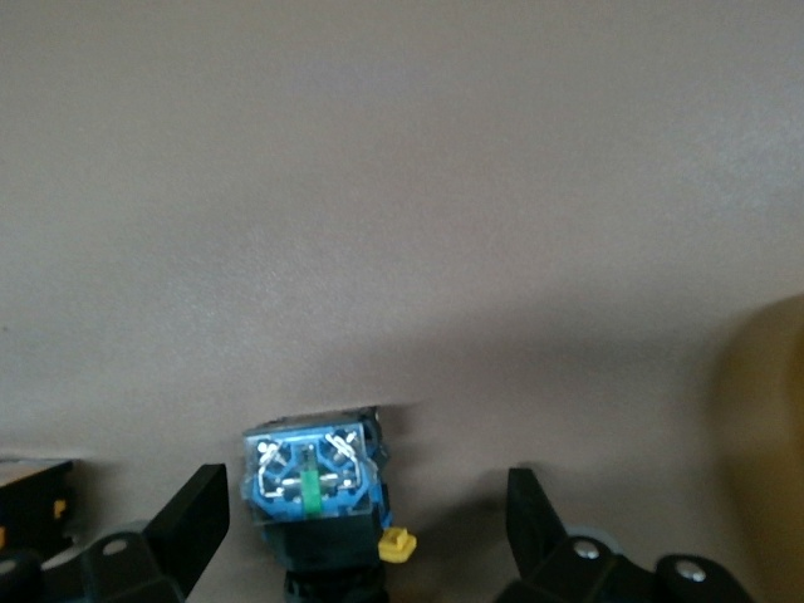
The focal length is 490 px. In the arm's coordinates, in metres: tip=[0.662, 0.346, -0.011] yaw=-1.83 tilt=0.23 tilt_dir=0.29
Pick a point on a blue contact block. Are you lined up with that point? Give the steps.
Blue contact block: pixel (309, 484)
Going straight down, the gripper lands at: (373, 480)
Error right in the picture ≈ -0.010 m
Error up in the picture ≈ 0.010 m
Picture right, in the arm's axes = (cos(yaw), sin(yaw)) = (cos(-1.83), sin(-1.83)) = (-0.256, -0.967)
Picture up, in the arm's axes = (-sin(yaw), cos(yaw)) = (0.967, -0.256)
Move = error right * picture right + error up * picture up = -0.010 * (-0.256, -0.967) + 0.010 * (0.967, -0.256) = (0.012, 0.007) m
Target = tip + move = (0.662, 0.346) + (0.012, 0.007) = (0.674, 0.353) m
Length of the move = sqrt(0.012^2 + 0.007^2) = 0.014 m
Lined up (within 0.02 m)? 0.014 < 0.02, so yes
